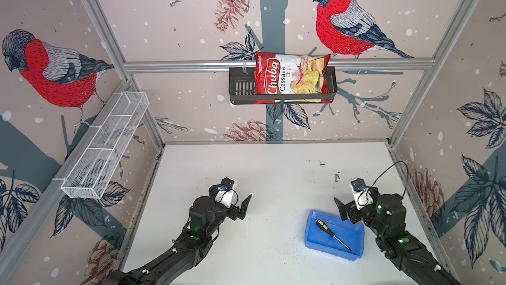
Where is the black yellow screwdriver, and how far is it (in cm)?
(323, 225), 91.9 cm
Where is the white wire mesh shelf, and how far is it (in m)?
(101, 157), 0.763 m
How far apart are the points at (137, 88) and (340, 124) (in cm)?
93.4
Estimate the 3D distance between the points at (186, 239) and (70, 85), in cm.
57.3
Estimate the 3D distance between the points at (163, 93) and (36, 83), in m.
0.48
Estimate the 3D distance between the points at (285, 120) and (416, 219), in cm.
70.0
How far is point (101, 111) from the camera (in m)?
0.84
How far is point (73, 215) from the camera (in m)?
0.73
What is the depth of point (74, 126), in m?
0.74
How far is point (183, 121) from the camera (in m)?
1.18
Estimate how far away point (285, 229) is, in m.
0.95
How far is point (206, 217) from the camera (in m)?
0.66
